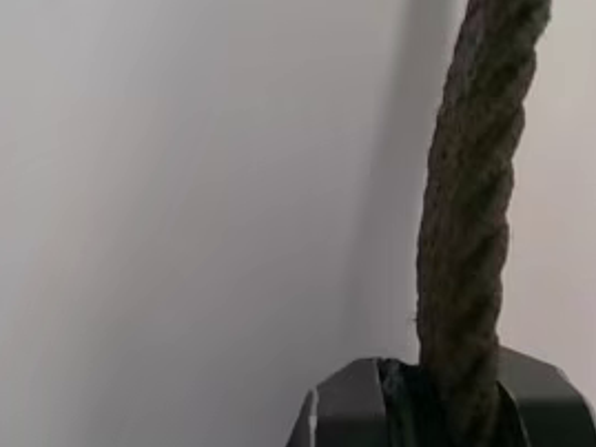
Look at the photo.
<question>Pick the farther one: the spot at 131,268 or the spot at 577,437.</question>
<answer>spot at 131,268</answer>
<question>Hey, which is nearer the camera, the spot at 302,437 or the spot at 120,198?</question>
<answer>spot at 302,437</answer>
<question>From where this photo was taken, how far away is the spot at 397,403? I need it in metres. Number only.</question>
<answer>0.072</answer>
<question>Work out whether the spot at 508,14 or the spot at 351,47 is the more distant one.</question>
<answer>spot at 351,47</answer>
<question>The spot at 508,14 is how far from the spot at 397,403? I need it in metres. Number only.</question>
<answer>0.034</answer>
